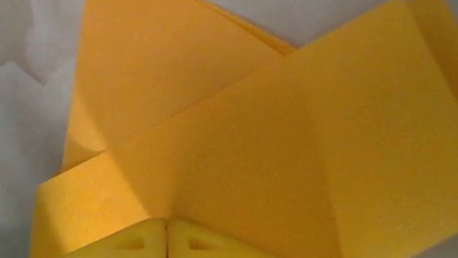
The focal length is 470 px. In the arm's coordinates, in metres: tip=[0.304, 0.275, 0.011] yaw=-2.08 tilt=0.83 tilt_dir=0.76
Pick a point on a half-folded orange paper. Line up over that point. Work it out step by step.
Half-folded orange paper: at (259, 121)
Going straight down, the gripper lands at: (176, 239)
Error right in the picture ~ 0.019 m
Error up in the picture ~ 0.030 m
Picture right, in the arm's axes = (cos(yaw), sin(yaw)) = (cos(-2.08), sin(-2.08)) = (-0.487, -0.873)
Picture up, in the arm's axes = (-sin(yaw), cos(yaw)) = (0.873, -0.487)
Move = error right * picture right + error up * picture up = 0.019 * (-0.487, -0.873) + 0.030 * (0.873, -0.487) = (0.017, -0.031) m
Target = tip + move = (0.304, 0.275) + (0.017, -0.031) = (0.321, 0.244) m
Length of the move = sqrt(0.017**2 + (-0.031)**2) = 0.035 m
Lined up to begin with (within 0.02 m)? 0.035 >= 0.02, so no
